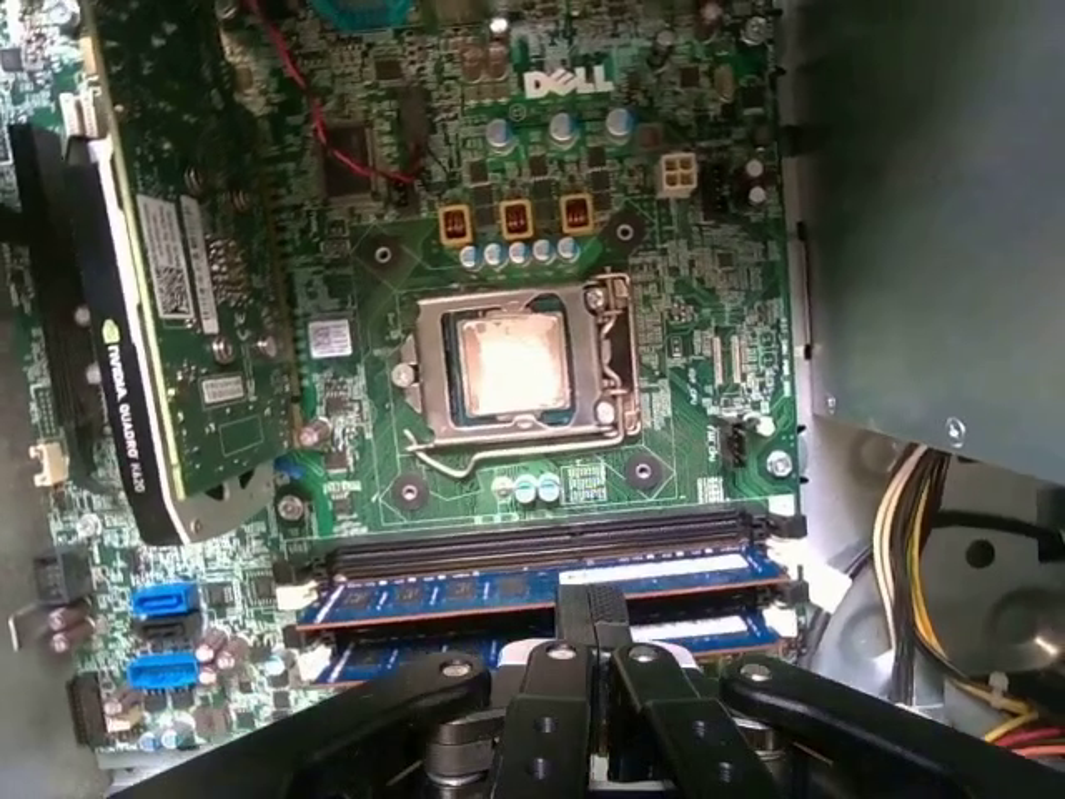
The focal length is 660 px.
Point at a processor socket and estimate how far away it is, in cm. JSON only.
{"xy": [520, 373], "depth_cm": 20.2}
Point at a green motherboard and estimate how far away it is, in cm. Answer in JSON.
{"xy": [463, 275], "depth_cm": 20.3}
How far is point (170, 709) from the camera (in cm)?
21.9
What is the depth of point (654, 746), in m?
0.089
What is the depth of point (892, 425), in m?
0.168
